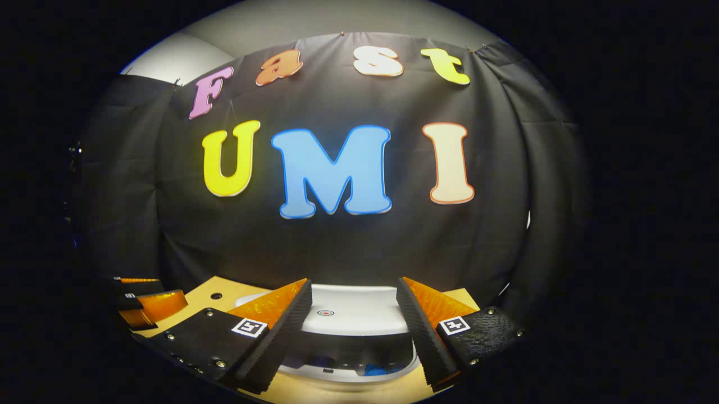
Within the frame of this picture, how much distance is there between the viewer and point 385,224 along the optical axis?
51.2cm

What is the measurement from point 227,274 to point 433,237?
81.1cm

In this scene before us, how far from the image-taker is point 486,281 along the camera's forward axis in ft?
1.79

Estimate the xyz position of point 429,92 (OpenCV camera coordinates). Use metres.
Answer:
(0.243, -0.429, 0.444)

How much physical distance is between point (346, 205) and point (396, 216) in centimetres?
14.9

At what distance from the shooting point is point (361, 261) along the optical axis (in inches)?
20.88

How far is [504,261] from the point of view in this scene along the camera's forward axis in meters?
0.52

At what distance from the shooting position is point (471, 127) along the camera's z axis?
457 millimetres

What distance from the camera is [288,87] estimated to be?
44.5cm

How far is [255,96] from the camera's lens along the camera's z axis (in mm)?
448

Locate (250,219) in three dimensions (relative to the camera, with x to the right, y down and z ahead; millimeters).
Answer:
(-342, 47, 509)

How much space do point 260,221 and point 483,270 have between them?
834 mm

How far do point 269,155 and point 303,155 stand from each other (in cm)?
11.0

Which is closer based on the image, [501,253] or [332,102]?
[332,102]

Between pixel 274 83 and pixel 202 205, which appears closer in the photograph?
pixel 274 83

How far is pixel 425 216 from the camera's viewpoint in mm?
509

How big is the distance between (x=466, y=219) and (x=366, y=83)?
23.35 inches

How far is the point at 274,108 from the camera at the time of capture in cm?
45.6

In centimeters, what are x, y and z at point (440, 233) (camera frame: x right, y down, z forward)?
(26.5, 9.8, 51.8)

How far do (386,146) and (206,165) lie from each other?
64.9 centimetres
